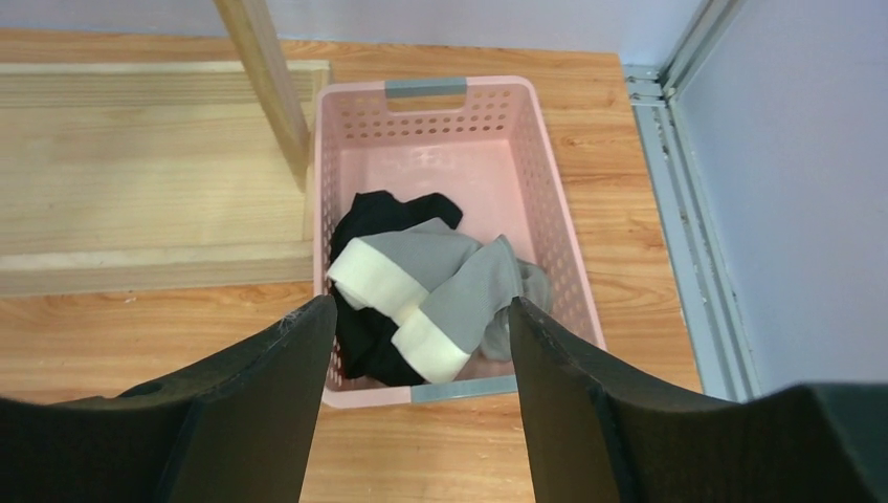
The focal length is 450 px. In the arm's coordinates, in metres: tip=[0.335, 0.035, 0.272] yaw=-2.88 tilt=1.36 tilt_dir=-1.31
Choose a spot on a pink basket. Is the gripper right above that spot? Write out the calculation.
Pink basket: pixel (470, 152)
Going straight down, the gripper lands at: (419, 401)
Error right in the image ~ 0.049 m
Error up in the image ~ 0.279 m
Image right, in the arm's axes = (cos(yaw), sin(yaw)) = (cos(-2.88), sin(-2.88)) = (-0.966, -0.259)
Image up, in the arm's axes = (-sin(yaw), cos(yaw)) = (0.259, -0.966)
Move = error right * image right + error up * image up = 0.049 * (-0.966, -0.259) + 0.279 * (0.259, -0.966) = (0.025, -0.282) m
Target = tip + move = (0.335, 0.035) + (0.025, -0.282) = (0.360, -0.247) m
Distance to move = sqrt(0.025**2 + (-0.282)**2) = 0.283 m
Lined up (within 0.02 m)? 0.283 >= 0.02, so no
